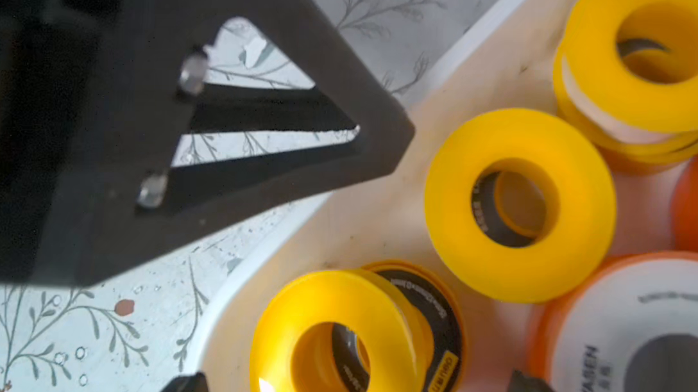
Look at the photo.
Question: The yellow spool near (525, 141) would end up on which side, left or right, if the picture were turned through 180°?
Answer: left

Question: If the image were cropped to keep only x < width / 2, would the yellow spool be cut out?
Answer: yes

